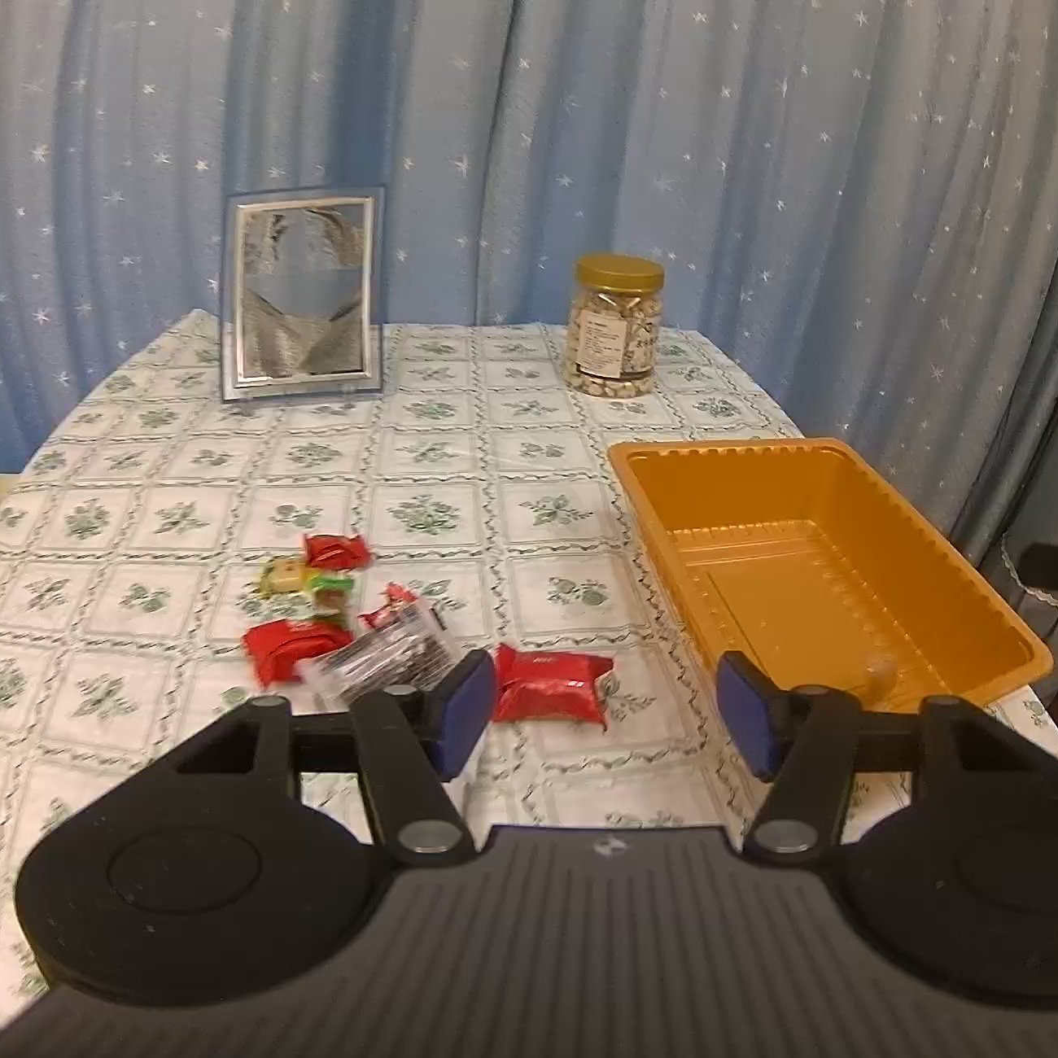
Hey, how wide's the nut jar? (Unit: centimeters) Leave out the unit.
9.5

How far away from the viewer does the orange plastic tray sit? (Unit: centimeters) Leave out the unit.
45.7

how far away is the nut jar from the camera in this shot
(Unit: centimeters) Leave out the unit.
60.2

